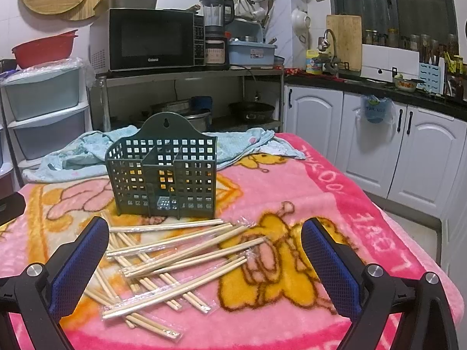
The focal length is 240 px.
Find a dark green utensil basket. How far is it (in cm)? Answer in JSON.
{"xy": [161, 170], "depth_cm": 35.5}
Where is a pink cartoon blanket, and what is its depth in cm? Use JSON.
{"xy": [275, 328], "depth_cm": 18.8}
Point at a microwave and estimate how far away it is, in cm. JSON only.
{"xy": [127, 38], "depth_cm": 80.8}
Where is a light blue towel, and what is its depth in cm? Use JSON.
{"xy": [80, 160], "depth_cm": 56.3}
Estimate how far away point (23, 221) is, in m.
0.346
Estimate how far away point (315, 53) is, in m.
1.707
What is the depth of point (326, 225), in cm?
34.2
